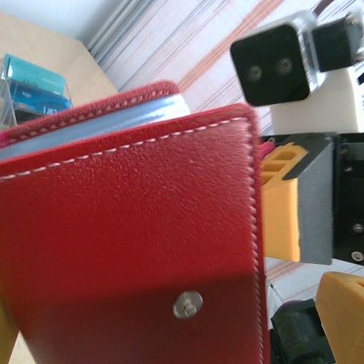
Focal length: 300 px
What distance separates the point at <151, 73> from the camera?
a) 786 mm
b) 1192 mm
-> a)
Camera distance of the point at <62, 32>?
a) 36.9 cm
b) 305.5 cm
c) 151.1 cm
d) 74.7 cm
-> d)
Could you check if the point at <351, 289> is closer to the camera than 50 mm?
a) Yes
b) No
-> b)
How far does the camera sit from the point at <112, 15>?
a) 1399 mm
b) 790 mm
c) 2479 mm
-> b)
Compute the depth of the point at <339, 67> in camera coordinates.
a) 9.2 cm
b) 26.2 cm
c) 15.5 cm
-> c)
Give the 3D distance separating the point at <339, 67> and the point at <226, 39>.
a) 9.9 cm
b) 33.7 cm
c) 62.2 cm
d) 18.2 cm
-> c)
